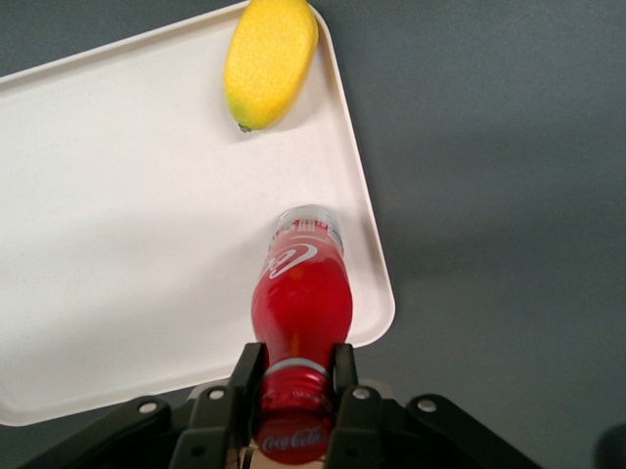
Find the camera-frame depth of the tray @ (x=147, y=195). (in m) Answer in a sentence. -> The camera sees the tray @ (x=147, y=195) at a depth of 0.287 metres.
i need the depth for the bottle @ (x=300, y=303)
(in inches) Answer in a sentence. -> From where the picture was taken, the bottle @ (x=300, y=303) is about 6.2 inches away.
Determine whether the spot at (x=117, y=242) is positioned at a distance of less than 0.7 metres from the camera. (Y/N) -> Y
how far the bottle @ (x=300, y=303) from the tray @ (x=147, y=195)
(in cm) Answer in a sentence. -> The Euclidean distance from the bottle @ (x=300, y=303) to the tray @ (x=147, y=195) measures 18.8 centimetres.
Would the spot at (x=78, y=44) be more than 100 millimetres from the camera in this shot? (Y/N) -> Y
